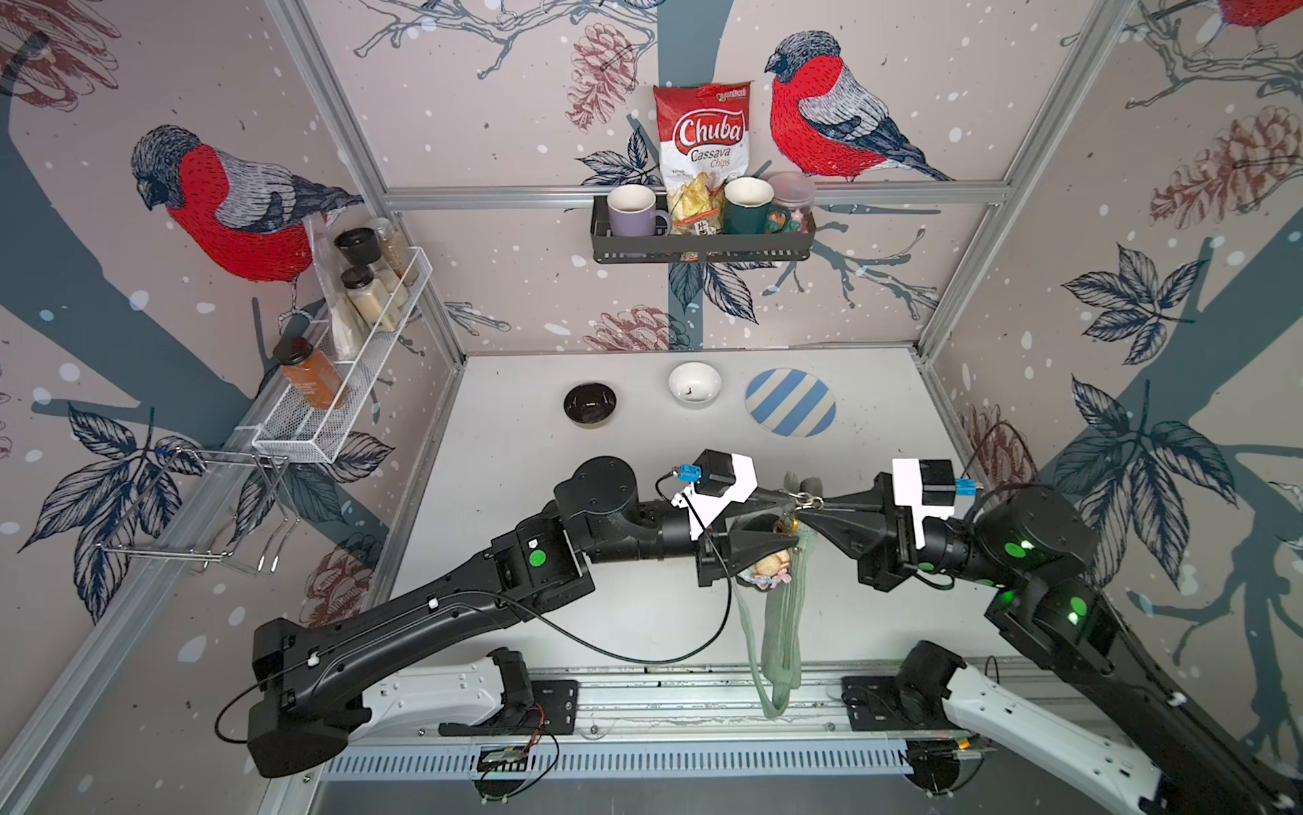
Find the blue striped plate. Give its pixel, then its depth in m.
(789, 402), 1.127 m
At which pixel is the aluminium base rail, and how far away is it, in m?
(660, 725), 0.735 m
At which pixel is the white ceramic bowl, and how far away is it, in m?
(695, 385), 1.137 m
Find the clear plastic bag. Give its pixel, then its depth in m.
(349, 337), 0.717 m
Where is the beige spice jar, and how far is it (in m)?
(368, 297), 0.770 m
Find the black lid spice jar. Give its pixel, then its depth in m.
(360, 248), 0.784 m
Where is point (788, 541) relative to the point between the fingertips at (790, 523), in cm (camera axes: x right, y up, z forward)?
-0.8, -1.2, -2.3
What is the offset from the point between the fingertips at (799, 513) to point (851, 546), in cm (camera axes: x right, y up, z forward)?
5.3, -3.4, 0.1
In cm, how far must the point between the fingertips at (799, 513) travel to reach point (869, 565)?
8.3
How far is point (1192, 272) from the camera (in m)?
0.64
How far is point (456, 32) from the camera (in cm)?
76.8
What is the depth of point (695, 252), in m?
0.89
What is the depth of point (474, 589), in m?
0.44
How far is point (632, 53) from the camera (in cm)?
80.4
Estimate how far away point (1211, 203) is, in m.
0.61
